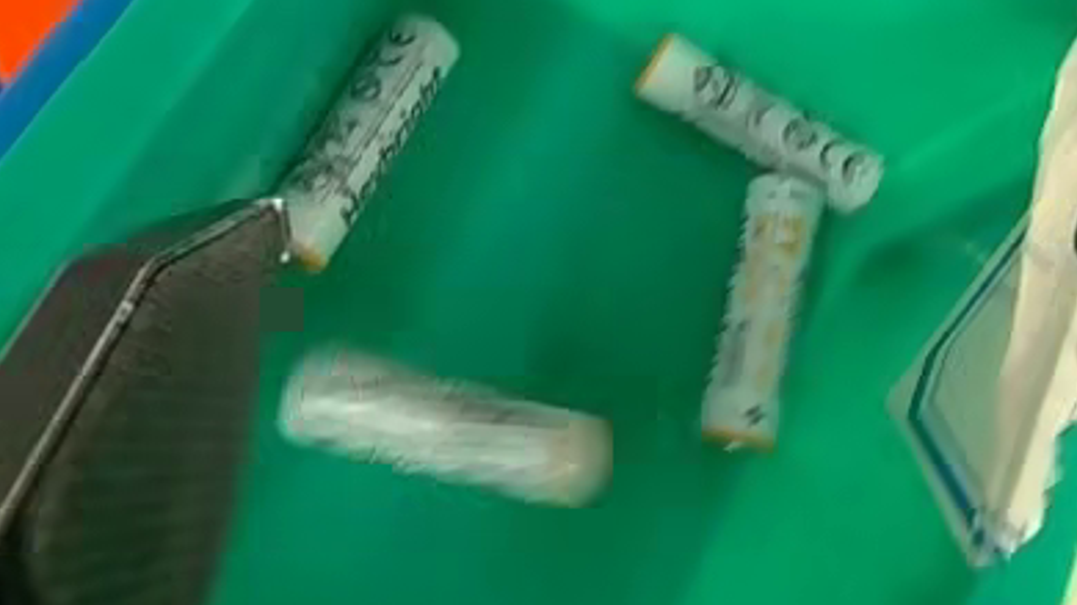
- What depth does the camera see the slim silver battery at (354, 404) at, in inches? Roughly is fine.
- Roughly 7 inches
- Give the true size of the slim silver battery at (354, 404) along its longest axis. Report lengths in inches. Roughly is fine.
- Roughly 2 inches
